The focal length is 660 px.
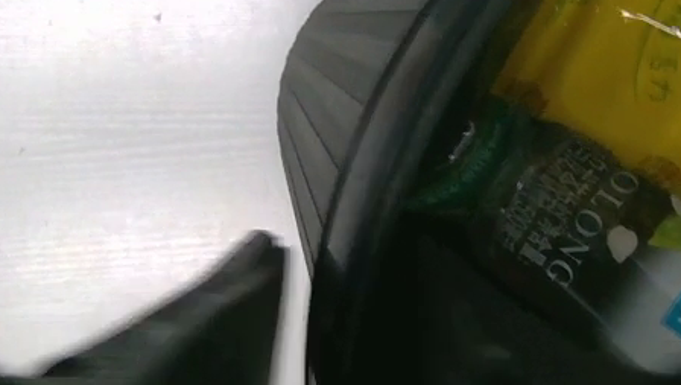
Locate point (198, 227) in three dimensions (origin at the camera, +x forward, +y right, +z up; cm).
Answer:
(41.7, -8.9, -2.2)

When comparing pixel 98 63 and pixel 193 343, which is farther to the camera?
pixel 98 63

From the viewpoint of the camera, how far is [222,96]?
399 mm

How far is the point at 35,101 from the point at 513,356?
0.379 meters

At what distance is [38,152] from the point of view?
0.402m

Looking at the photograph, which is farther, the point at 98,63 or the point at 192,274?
the point at 98,63

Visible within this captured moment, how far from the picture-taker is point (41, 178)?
0.405 metres

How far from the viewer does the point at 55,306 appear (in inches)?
16.72

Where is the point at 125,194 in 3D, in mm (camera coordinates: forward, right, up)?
(410, -133, -1)

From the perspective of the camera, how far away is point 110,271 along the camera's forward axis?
421 millimetres

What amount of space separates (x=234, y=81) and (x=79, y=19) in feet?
0.320

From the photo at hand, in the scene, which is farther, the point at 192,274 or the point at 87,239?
the point at 87,239

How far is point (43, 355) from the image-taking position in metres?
0.076

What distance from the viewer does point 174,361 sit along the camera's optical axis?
0.092 m

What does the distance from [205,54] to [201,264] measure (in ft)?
0.977

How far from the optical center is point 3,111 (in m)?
0.395

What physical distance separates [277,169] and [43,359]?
338mm
